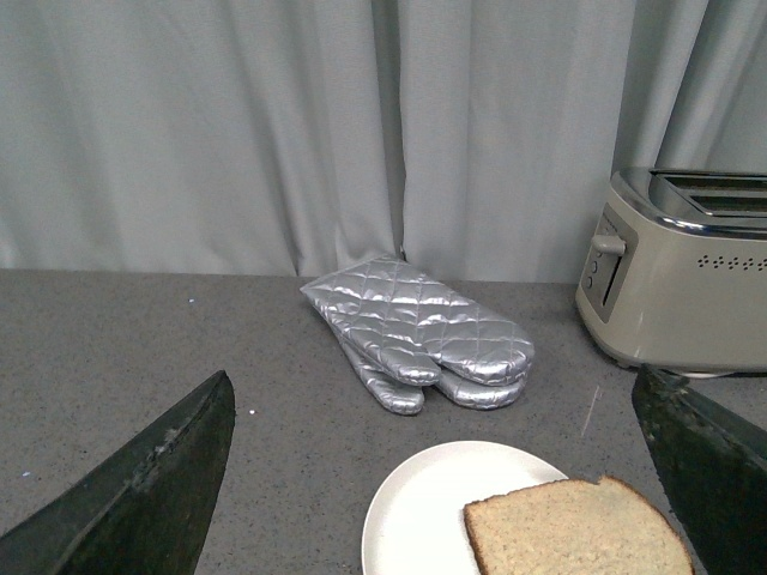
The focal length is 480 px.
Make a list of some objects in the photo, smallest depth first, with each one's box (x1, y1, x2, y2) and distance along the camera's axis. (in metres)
bread slice: [464, 477, 694, 575], 0.356 m
white plate: [362, 441, 567, 575], 0.374 m
beige toaster: [575, 168, 767, 374], 0.453 m
silver oven mitt: [339, 339, 424, 416], 0.466 m
silver oven mitt: [301, 256, 533, 408], 0.543 m
gray curtain: [0, 0, 767, 282], 0.584 m

